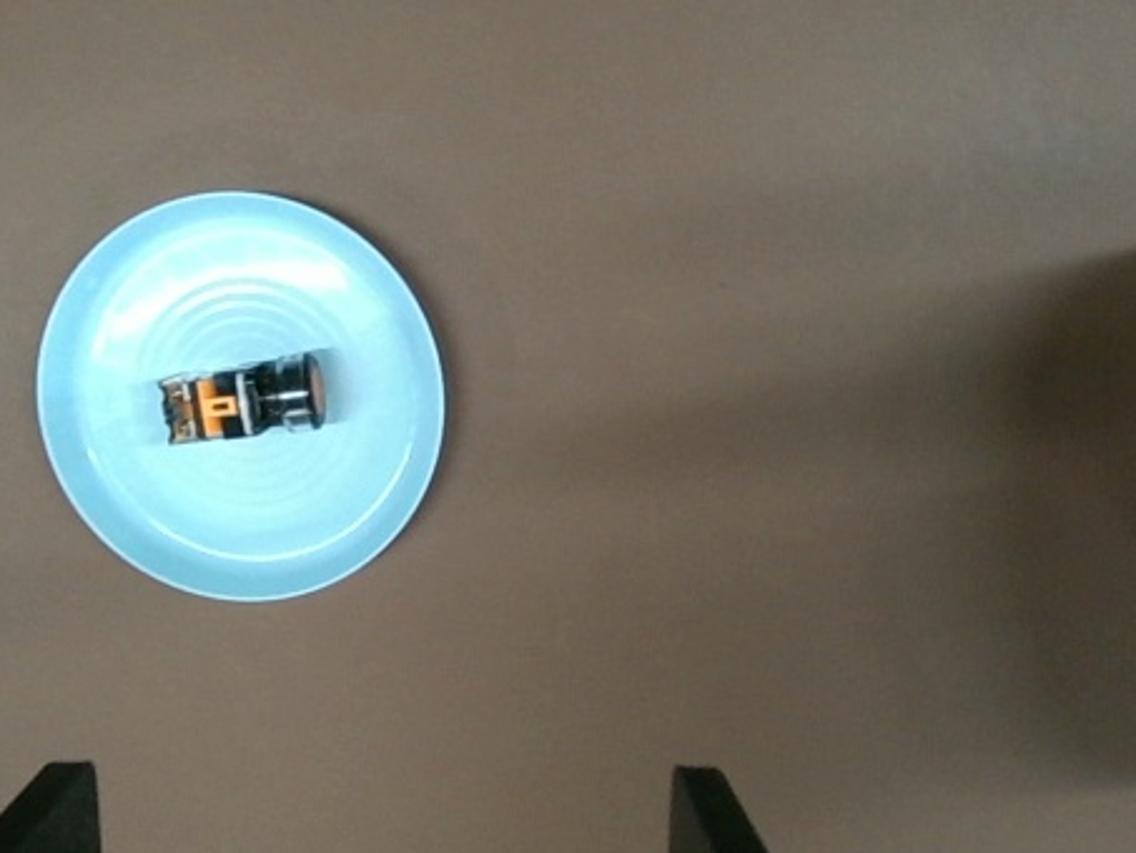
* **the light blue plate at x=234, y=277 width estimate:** 7 inches
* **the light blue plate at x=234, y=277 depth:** 17 inches
